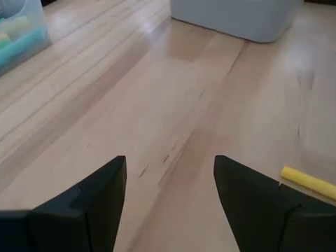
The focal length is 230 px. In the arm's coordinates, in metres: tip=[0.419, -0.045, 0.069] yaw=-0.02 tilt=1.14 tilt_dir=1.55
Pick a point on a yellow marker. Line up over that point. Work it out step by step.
Yellow marker: pixel (321, 188)
Going straight down, the gripper lands at: (165, 228)
Offset right in the picture ~ 0.120 m
Offset up in the picture ~ 0.024 m
Picture right, in the arm's axes = (cos(yaw), sin(yaw)) = (cos(-0.02), sin(-0.02)) = (1.000, -0.020)
Picture up, in the arm's axes = (-sin(yaw), cos(yaw)) = (0.020, 1.000)
Move = offset right * picture right + offset up * picture up = 0.120 * (1.000, -0.020) + 0.024 * (0.020, 1.000) = (0.120, 0.022) m
New position = tip + move = (0.419, -0.045) + (0.120, 0.022) = (0.539, -0.023) m
Length of the move = sqrt(0.120**2 + 0.022**2) = 0.122 m
Lined up already (within 0.02 m)? 0.122 >= 0.02, so no
